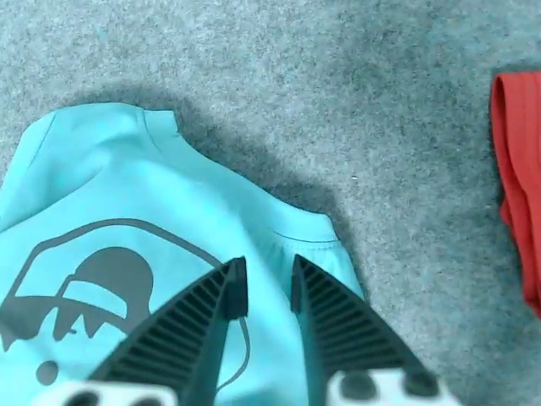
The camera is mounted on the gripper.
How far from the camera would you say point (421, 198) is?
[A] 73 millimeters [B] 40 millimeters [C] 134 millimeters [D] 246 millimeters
[D] 246 millimeters
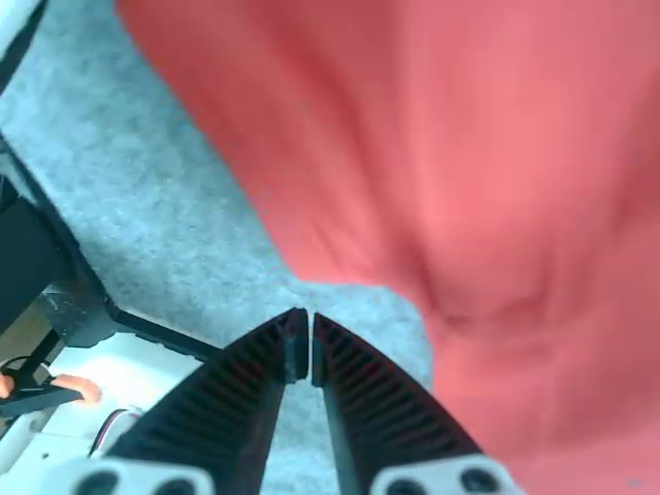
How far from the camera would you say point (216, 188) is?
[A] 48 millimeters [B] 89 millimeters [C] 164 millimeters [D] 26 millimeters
[C] 164 millimeters
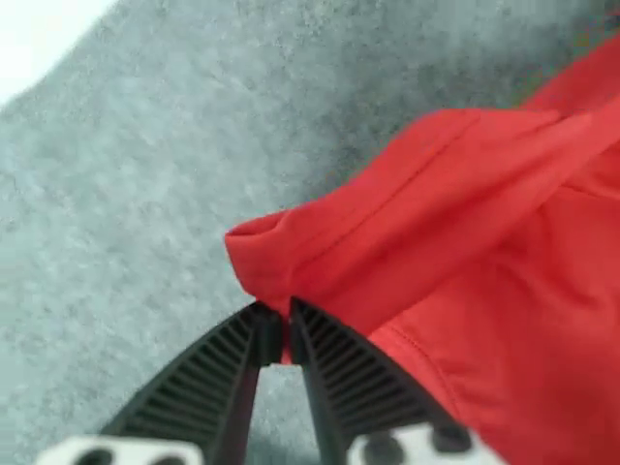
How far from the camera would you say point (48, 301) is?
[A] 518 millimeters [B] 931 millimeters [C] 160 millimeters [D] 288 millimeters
[D] 288 millimeters
